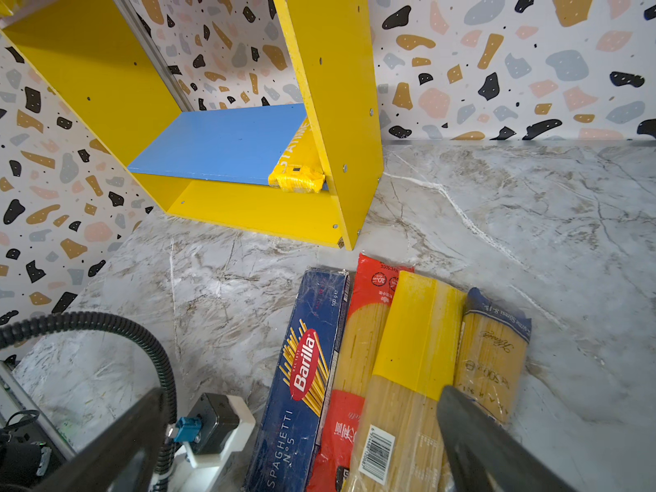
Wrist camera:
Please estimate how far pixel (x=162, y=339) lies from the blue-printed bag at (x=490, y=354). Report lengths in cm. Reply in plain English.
About 48.9 centimeters.

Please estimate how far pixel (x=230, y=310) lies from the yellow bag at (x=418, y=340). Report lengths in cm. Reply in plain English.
About 30.4 centimeters.

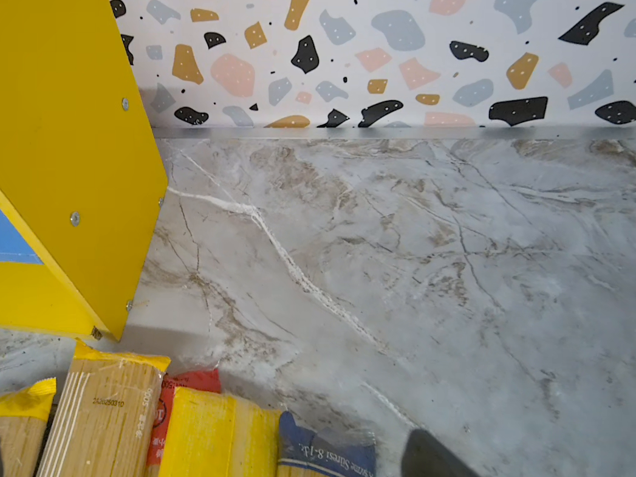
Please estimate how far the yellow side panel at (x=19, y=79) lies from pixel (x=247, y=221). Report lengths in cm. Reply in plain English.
About 27.3 centimeters.

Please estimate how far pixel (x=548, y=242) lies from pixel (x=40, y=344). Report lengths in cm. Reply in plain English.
About 49.3 centimeters.

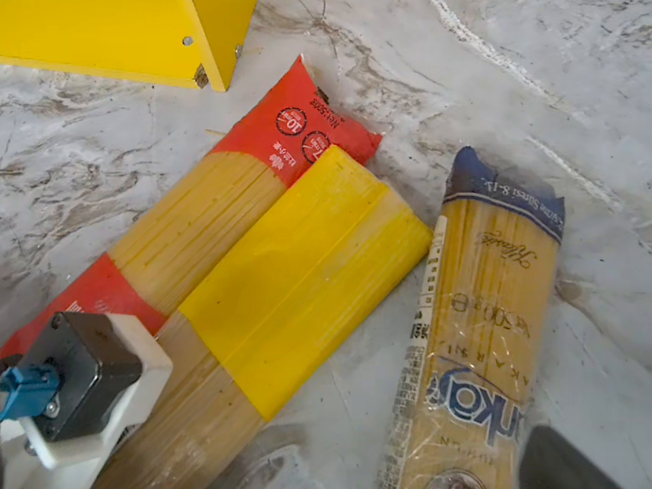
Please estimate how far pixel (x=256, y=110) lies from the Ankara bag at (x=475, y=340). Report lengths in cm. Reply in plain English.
About 19.1 centimeters.

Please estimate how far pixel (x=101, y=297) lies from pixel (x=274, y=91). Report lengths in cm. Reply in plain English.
About 17.1 centimeters.

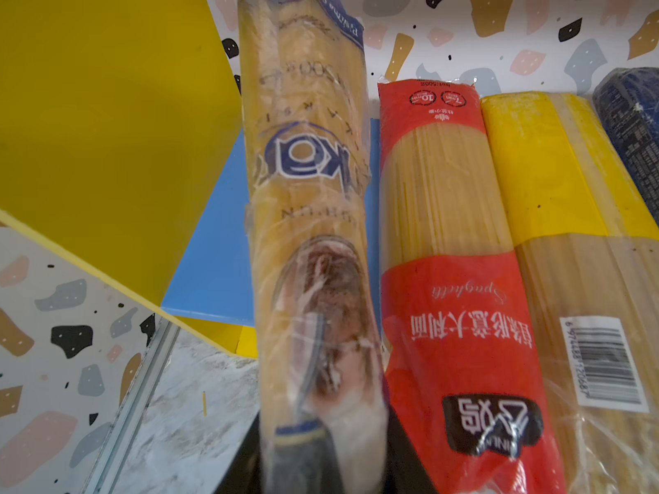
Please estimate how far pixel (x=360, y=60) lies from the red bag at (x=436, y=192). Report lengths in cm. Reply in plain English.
About 8.4 centimeters.

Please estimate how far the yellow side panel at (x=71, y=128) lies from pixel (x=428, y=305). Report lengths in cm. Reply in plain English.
About 18.7 centimeters.

